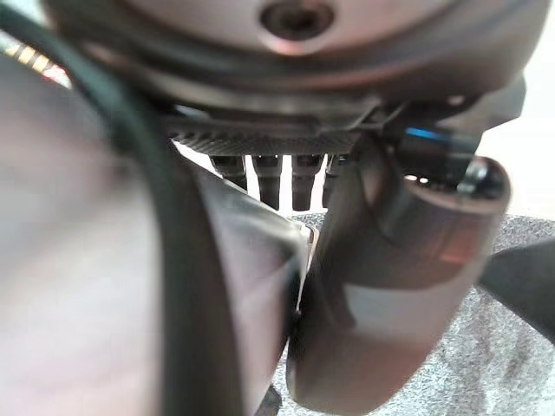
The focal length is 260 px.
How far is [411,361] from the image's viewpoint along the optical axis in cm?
7.4

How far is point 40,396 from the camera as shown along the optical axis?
1.55 inches

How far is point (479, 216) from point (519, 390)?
658 mm

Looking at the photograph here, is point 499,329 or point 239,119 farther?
point 499,329

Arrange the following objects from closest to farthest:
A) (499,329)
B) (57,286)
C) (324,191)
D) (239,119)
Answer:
(57,286), (239,119), (324,191), (499,329)

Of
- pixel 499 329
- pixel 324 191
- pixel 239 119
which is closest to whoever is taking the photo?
pixel 239 119

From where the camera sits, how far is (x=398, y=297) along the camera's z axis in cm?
6.3

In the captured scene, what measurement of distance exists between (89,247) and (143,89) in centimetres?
3.4

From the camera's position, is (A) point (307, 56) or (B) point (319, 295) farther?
(B) point (319, 295)

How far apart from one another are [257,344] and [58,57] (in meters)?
0.077

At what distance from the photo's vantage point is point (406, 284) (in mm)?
61

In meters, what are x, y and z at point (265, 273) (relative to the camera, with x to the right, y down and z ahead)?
(-0.007, 0.015, 0.074)

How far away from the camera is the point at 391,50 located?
0.149ft

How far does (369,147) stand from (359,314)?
42mm

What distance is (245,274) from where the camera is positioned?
68 mm

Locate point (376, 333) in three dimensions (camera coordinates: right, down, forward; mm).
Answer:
(22, 29, 68)

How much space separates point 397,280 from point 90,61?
0.078 m

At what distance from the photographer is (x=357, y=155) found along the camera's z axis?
66 mm

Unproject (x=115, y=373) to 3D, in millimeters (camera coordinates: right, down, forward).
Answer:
(-30, 27, 46)

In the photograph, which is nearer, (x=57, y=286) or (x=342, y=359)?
(x=57, y=286)

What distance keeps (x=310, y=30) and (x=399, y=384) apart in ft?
0.313

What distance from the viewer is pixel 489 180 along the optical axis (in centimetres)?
5.8

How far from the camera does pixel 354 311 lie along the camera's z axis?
2.66 inches
